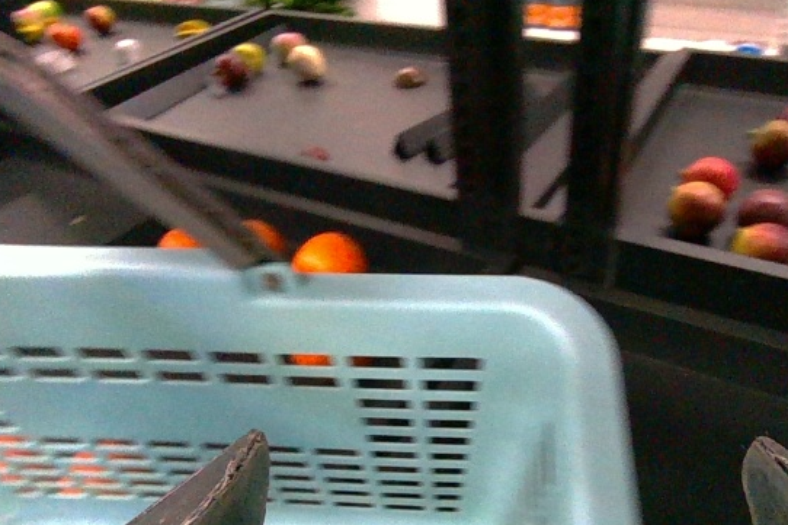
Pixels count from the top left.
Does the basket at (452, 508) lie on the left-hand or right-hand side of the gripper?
Left
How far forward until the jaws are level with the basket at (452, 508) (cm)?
15.9 cm
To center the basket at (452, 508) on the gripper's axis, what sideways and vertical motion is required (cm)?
Left by 1.1 cm / down by 18.8 cm
